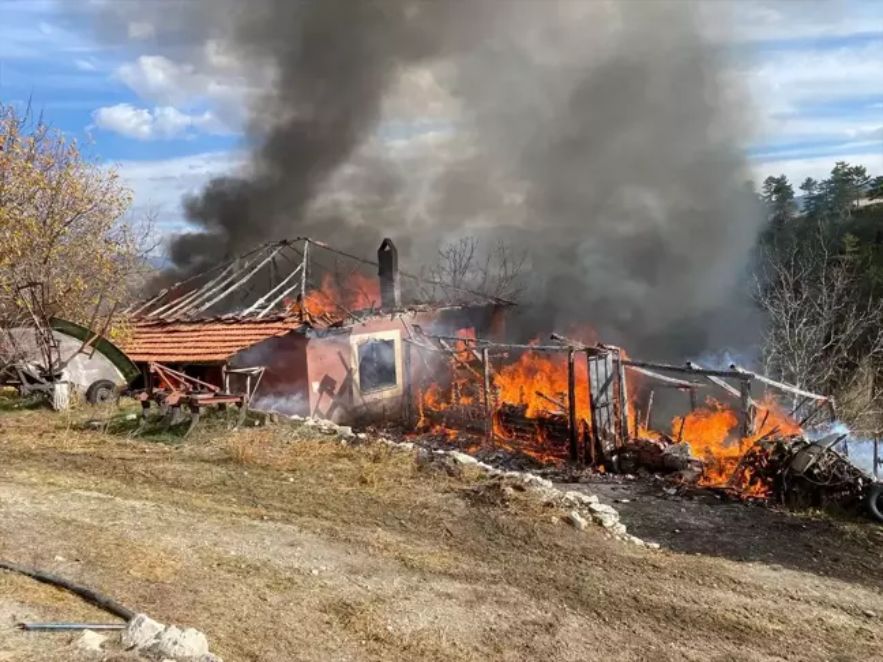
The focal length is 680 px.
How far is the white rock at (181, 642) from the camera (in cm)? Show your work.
Opposite edges: (153, 644), (209, 652)
Physical size ≈ 33.2 cm
Size in the image = sqrt((209 - 153)^2 + (652 - 644)^2) = 57 px
Depth = focal length * physical size / size in the image = 680 * 33.2 / 57 = 396.1 cm
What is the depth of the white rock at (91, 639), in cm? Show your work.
Opposite edges: (70, 644), (103, 650)
Physical size ≈ 19.2 cm
Size in the image = sqrt((103 - 70)^2 + (650 - 644)^2) = 34 px
Depth = focal length * physical size / size in the image = 680 * 19.2 / 34 = 384.0 cm
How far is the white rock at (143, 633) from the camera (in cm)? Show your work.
Opposite edges: (152, 618), (125, 649)
Physical size ≈ 24.5 cm
Size in the image = sqrt((152 - 125)^2 + (649 - 618)^2) = 41 px
Depth = focal length * physical size / size in the image = 680 * 24.5 / 41 = 406.3 cm
